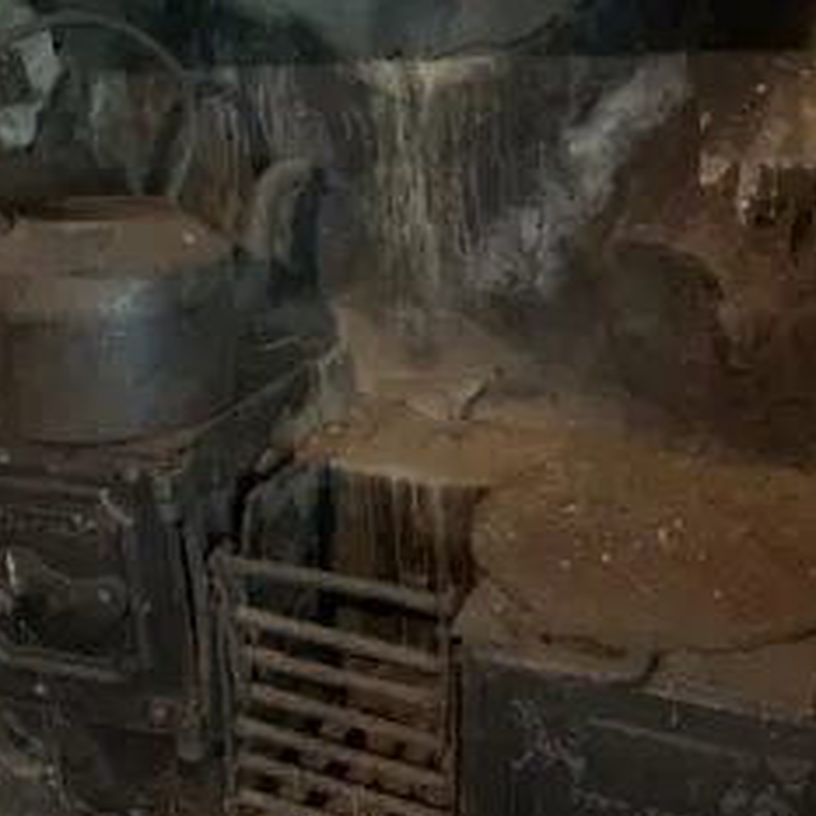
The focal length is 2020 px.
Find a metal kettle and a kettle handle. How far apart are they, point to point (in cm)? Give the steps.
Metal kettle: at (110, 288), depth ≈ 154.4 cm
Kettle handle: at (47, 26), depth ≈ 160.2 cm
Difference across the image ≈ 22.1 cm
Depth difference = 160.2 - 154.4 = 5.8 cm
Straight-line distance = √(difference across the image² + depth difference²) = √(22.1² + 5.8²) = 22.8 cm
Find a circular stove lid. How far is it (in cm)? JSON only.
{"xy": [674, 551], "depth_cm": 158.0}
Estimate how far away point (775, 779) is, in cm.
140.5
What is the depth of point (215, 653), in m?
1.631
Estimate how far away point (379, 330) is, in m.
1.929
